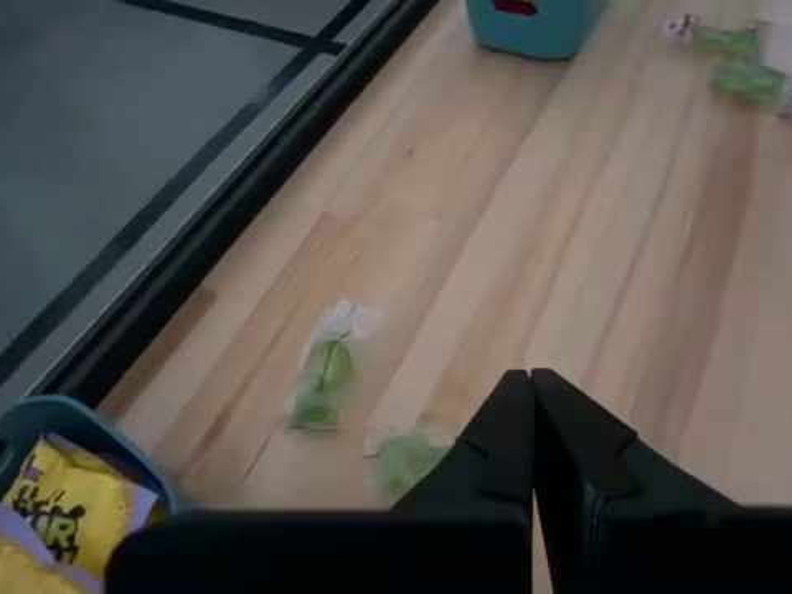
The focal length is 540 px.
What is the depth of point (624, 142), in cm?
34.9
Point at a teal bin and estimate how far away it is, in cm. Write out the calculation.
Pixel: (543, 27)
Edge pixels: (472, 29), (591, 29)
Apparent span = 591 - 472 = 119 px
True span: about 8.8 cm
Depth = focal length * true span / apparent span = 540 * 8.8 / 119 = 39.9 cm
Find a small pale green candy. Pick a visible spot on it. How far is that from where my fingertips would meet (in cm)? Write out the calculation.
Where the fingertips would meet: at (521, 395), depth: about 11.0 cm
Small pale green candy: at (408, 456), depth: about 24.5 cm
Forward = object depth - fingertip depth = 24.5 - 11.0 = 13.5 cm
Right of the fingertips: about -3.9 cm
Down from the fingertips: about 5.2 cm
Straight-line distance = sqrt(forward^2 + right^2 + down^2) = sqrt(13.5^2 + (-3.9)^2 + 5.2^2) = 15.0 cm
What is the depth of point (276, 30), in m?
1.896
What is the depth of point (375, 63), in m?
0.400
